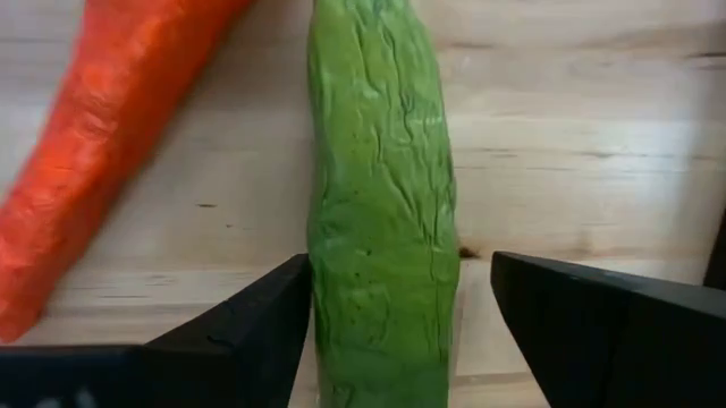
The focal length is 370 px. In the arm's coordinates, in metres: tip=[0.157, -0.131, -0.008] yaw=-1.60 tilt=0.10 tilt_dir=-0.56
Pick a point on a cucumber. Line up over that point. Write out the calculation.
Cucumber: pixel (386, 204)
Going straight down, the gripper lands at: (406, 268)
Offset right in the image ≈ -0.008 m
Offset up in the image ≈ 0.025 m
Image right, in the arm's axes = (cos(yaw), sin(yaw)) = (cos(-1.60), sin(-1.60)) = (-0.029, -1.000)
Image up, in the arm's axes = (-sin(yaw), cos(yaw)) = (1.000, -0.029)
Move = offset right * image right + offset up * image up = -0.008 * (-0.029, -1.000) + 0.025 * (1.000, -0.029) = (0.025, 0.007) m
New position = tip + move = (0.157, -0.131) + (0.025, 0.007) = (0.182, -0.124) m
Distance to move = sqrt(0.025^2 + 0.007^2) = 0.026 m
Lined up before moving (within 0.02 m)? 0.026 >= 0.02, so no
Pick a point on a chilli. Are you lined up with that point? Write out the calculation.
Chilli: pixel (102, 170)
Going straight down, the gripper lands at: (406, 268)
Offset right in the image ≈ -0.075 m
Offset up in the image ≈ 0.032 m
Image right, in the arm's axes = (cos(yaw), sin(yaw)) = (cos(-1.60), sin(-1.60)) = (-0.029, -1.000)
Image up, in the arm's axes = (-sin(yaw), cos(yaw)) = (1.000, -0.029)
Move = offset right * image right + offset up * image up = -0.075 * (-0.029, -1.000) + 0.032 * (1.000, -0.029) = (0.034, 0.074) m
New position = tip + move = (0.157, -0.131) + (0.034, 0.074) = (0.191, -0.057) m
Distance to move = sqrt(0.034^2 + 0.074^2) = 0.081 m
Lined up (within 0.02 m)? 0.081 >= 0.02, so no
